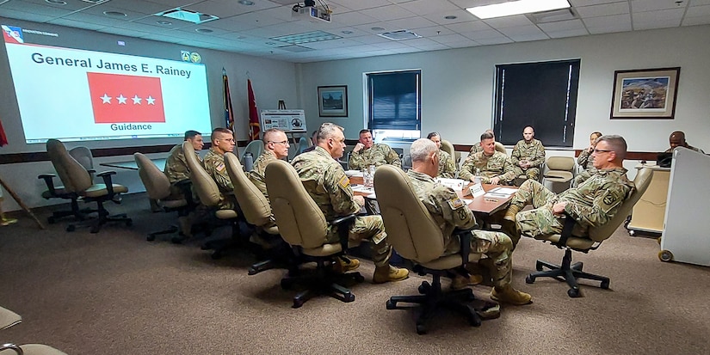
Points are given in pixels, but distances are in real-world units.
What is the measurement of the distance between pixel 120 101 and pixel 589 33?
718cm

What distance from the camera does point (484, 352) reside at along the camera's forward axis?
2.07 metres

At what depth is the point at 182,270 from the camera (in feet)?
10.9

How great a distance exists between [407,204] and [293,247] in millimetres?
1096

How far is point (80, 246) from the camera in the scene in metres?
3.99

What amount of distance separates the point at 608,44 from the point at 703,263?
3696mm

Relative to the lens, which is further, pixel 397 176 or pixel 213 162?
pixel 213 162

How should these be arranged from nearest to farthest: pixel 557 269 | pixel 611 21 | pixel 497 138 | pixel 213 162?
pixel 557 269 < pixel 213 162 < pixel 611 21 < pixel 497 138

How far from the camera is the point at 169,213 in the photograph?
5.32 meters

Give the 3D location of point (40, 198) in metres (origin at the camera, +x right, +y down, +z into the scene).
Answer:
(-4.50, 0.30, 5.30)

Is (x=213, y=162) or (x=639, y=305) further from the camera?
(x=213, y=162)

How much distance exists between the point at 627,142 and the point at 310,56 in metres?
5.79

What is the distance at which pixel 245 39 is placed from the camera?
19.6ft

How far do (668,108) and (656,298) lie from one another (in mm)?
3995

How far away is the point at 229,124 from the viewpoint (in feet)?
23.3

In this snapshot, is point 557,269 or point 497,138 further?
point 497,138

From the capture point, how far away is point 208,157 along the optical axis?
12.3ft

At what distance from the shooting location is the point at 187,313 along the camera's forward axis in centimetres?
258

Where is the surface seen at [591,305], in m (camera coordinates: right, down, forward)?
(1.64, 0.89, 2.57)

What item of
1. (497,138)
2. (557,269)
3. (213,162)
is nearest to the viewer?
(557,269)

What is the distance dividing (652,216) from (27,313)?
19.0 ft

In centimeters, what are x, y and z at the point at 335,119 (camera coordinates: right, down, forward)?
(-45, -134, 849)

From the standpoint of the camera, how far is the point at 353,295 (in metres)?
2.70
